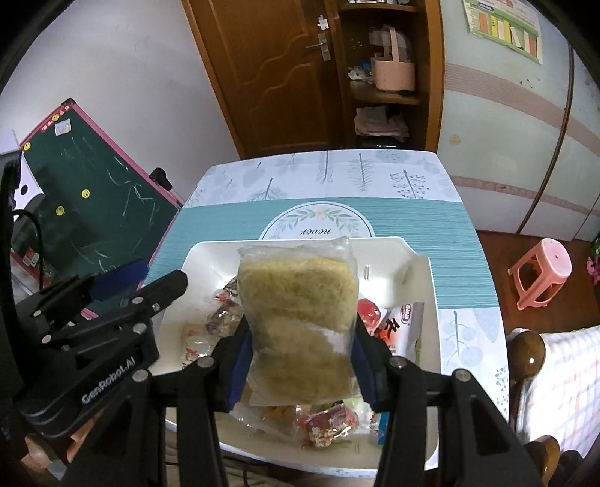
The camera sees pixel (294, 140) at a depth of 153 centimetres.
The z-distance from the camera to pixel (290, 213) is 44 centimetres.
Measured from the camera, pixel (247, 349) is 10 centimetres away.
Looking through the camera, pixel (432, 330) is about 19 centimetres away.
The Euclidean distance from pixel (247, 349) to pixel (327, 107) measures 158 centimetres.
